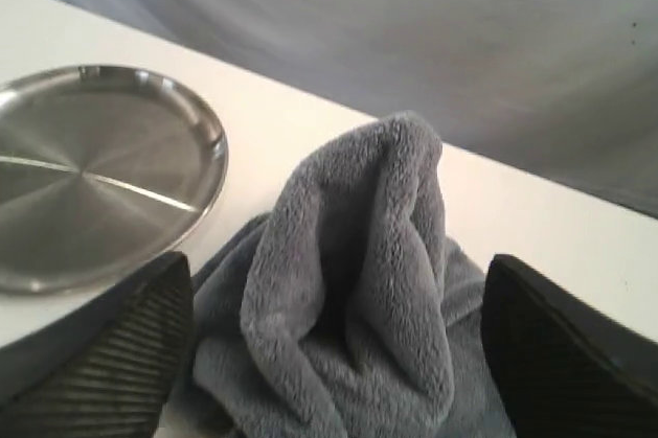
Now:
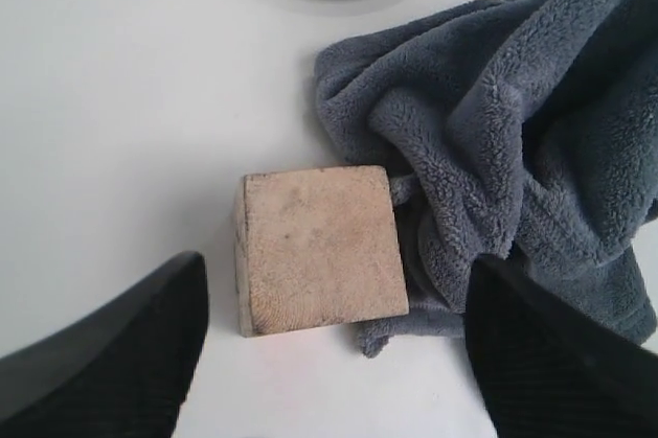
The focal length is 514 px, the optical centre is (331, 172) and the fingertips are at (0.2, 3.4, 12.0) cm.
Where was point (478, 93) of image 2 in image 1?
[245, 334]
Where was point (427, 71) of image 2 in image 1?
[220, 313]
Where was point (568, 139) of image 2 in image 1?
[359, 316]
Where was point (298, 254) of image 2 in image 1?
out of view
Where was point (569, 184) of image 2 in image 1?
[377, 359]
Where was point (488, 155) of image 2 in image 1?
[279, 386]
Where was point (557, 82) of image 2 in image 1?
[317, 277]
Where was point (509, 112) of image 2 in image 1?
[275, 340]
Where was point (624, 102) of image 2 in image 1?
[370, 278]
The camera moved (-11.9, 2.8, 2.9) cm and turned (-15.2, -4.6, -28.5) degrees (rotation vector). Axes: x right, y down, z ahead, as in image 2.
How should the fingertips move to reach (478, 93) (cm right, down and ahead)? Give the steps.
In image 1: (245, 334)
Lens distortion: small
Without the rotation = (245, 334) rotated by (15.2, 4.6, 28.5) degrees = (257, 150)
Disparity in x = 257 − 478 = -221 px
Pixels from centre = 257 − 331 = -74 px
Depth = (focal length × move right − pixels from centre × move ahead) / disparity = (514 × (-11.9) − (-74) × 2.9) / (-221) = (-6116.6 − (-214.6)) / (-221) = -5902 / (-221) = 26.7 cm
Right of the camera = (x − centre x) × depth / focal length = (478 − 331) × 26.7 / 514 = 7.6 cm
Down from the camera = (y − centre y) × depth / focal length = (93 − 172) × 26.7 / 514 = -4.1 cm
From the fingertips = (right, down, depth) − fingertips = (7.6, -4.1, 26.7) − (0.2, 3.4, 12.0) = (7.4, -7.5, 14.7) cm
Between the fingers? no
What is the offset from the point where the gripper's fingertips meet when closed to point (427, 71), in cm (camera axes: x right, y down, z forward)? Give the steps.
In image 1: (220, 313)
Lens distortion: small
Without the rotation = (220, 313) rotated by (15.2, 4.6, 28.5) degrees = (244, 121)
Disparity in x = 244 − 427 = -183 px
Pixels from centre = 244 − 331 = -87 px
Depth = (focal length × move right − pixels from centre × move ahead) / disparity = (514 × (-11.9) − (-87) × 2.9) / (-183) = (-6116.6 − (-252.3)) / (-183) = -5864.3 / (-183) = 32.0 cm
Right of the camera = (x − centre x) × depth / focal length = (427 − 331) × 32.0 / 514 = 6.0 cm
Down from the camera = (y − centre y) × depth / focal length = (71 − 172) × 32.0 / 514 = -6.3 cm
From the fingertips = (right, down, depth) − fingertips = (6.0, -6.3, 32.0) − (0.2, 3.4, 12.0) = (5.8, -9.7, 20.0) cm
Between the fingers? no
